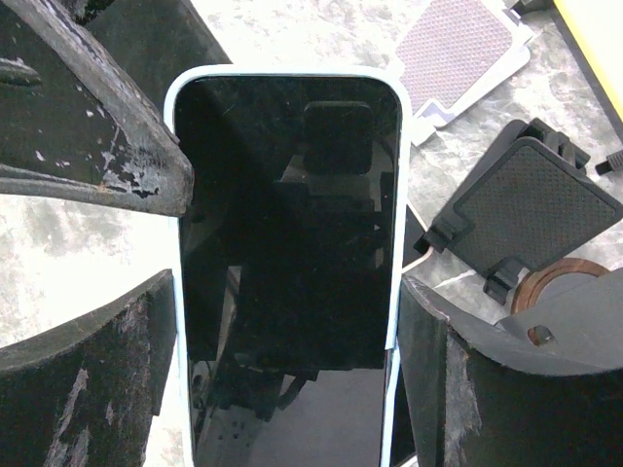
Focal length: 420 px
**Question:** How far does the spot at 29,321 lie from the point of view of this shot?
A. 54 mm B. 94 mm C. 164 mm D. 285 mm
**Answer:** D

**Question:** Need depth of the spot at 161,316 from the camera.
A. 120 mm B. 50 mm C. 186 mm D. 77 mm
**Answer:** A

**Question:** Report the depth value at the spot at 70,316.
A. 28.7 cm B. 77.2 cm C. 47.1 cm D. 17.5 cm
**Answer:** A

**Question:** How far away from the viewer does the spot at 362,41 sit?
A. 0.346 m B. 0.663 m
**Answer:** A

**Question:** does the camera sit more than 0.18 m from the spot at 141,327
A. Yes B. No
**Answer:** B

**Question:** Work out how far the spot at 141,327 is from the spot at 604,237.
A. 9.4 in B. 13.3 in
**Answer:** B

